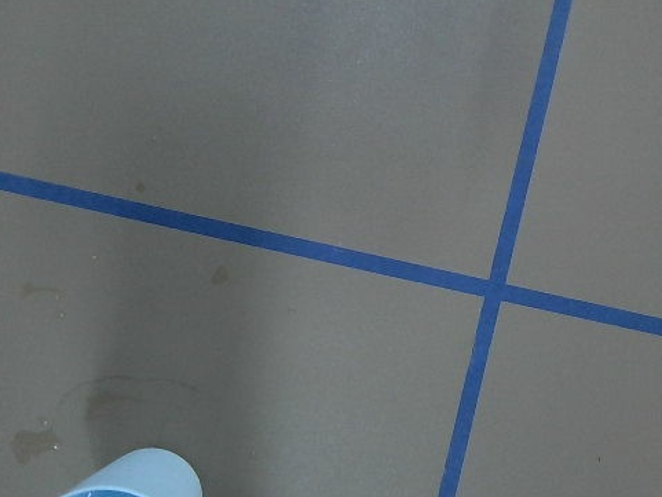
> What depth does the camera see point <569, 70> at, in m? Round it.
0.36 meters
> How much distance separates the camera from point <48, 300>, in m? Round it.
0.36 meters
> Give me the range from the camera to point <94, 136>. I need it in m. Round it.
0.35 meters
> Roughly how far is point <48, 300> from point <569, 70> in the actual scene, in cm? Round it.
32 centimeters
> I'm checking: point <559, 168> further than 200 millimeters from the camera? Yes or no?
yes
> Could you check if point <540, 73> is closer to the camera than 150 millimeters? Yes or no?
no
